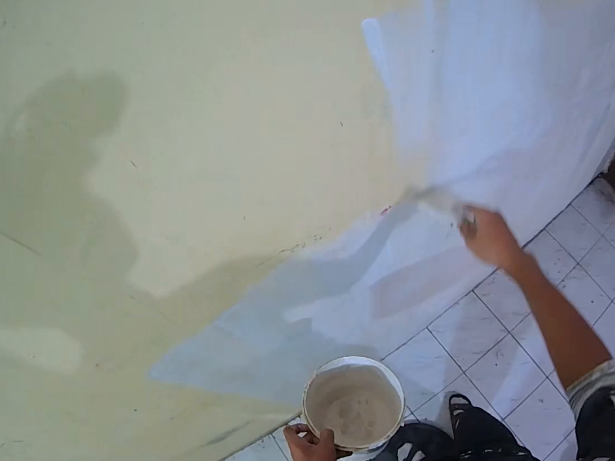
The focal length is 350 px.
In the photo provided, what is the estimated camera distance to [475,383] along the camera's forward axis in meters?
1.316

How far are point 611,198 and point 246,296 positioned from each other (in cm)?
238.2

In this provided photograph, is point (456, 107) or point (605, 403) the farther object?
point (456, 107)

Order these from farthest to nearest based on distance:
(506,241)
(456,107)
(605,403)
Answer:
(456,107) → (506,241) → (605,403)

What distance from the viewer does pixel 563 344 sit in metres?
0.349

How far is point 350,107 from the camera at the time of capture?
1.345ft

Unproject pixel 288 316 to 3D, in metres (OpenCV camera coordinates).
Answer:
(-0.041, 0.176, 0.700)

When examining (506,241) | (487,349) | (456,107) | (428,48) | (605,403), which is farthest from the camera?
(487,349)

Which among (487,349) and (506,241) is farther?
(487,349)

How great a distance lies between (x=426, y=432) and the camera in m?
1.184

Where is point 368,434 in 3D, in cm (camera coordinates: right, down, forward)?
(12.2, 44.0, 64.9)

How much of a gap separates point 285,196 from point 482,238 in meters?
0.296

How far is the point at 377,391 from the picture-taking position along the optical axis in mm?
714

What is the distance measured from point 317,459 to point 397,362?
1.159m

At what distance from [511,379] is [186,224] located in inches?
61.25

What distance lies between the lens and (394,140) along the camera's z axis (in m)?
0.499

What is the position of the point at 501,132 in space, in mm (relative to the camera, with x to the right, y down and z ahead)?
(410, -222, 644)

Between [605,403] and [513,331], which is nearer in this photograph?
[605,403]

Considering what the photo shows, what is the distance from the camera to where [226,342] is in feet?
2.119

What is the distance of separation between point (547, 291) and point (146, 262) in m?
0.534

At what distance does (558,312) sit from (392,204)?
13.60 inches

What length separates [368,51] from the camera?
14.22 inches

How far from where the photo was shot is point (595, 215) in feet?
5.176
